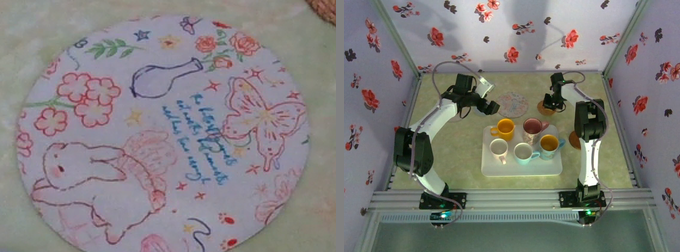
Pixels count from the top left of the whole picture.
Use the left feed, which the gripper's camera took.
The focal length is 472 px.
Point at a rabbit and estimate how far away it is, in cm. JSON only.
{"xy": [100, 184], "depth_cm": 27.8}
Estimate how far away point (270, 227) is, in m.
0.28
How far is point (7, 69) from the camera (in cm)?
30.3
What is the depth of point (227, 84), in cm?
31.4
